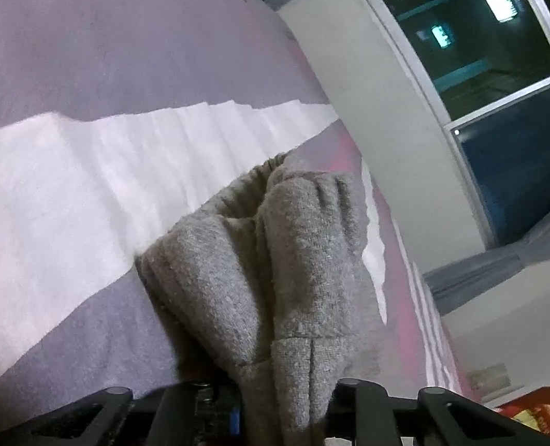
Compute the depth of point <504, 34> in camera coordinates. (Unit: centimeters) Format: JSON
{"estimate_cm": 158.0}
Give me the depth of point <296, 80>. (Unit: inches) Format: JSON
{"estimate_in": 25.6}
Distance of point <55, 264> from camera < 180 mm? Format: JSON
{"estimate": true}
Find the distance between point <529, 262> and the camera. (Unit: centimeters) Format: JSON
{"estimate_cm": 183.6}
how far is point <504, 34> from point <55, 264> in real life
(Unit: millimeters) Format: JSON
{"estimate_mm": 2199}
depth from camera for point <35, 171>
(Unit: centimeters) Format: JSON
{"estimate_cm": 9.6}
